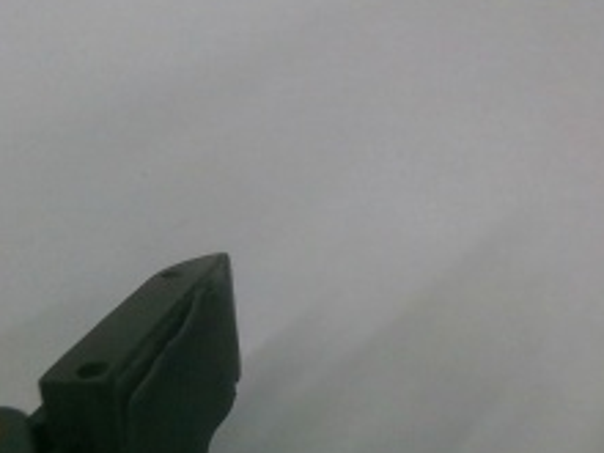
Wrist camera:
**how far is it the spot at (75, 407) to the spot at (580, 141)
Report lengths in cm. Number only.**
15.2

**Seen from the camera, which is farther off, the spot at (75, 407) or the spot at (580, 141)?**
spot at (580, 141)

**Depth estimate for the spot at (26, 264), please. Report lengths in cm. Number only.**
13.3

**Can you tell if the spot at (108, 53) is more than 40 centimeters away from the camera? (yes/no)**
no

